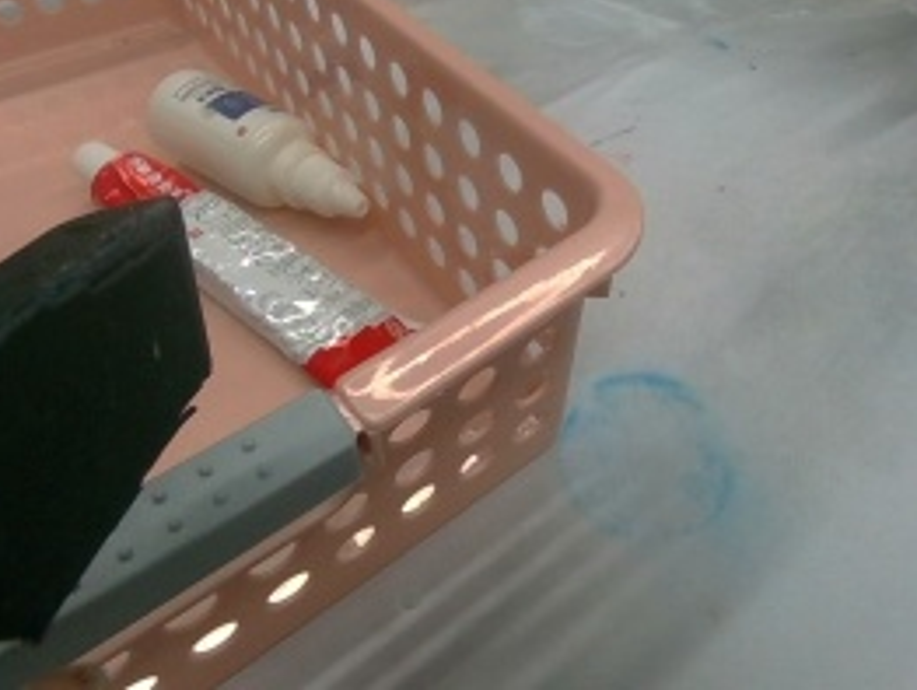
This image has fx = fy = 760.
Roughly how far is the red-and-white tube at x=292, y=299 from the small white bottle at x=236, y=138 in the actual scene in mm? Digits only.
Answer:
59
Estimate the small white bottle's real width, not how big it looks in the image. (Unit: mm) Digits only.
Answer:
27
How far does the small white bottle lie from the point of view of this shot in mm? Digits only.
Answer:
233
Give me the depth of the red-and-white tube. (Unit: mm) Digits only.
Answer:
211
